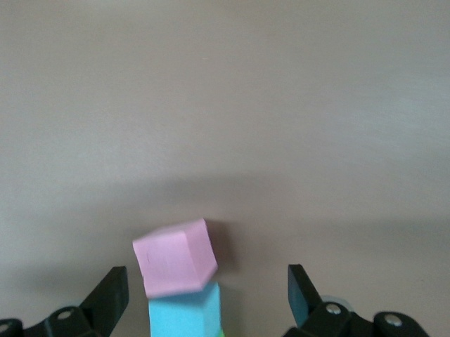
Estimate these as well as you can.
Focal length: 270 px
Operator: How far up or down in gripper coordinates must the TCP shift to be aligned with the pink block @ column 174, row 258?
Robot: down by 0.040 metres
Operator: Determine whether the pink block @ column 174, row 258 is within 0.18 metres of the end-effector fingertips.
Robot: yep
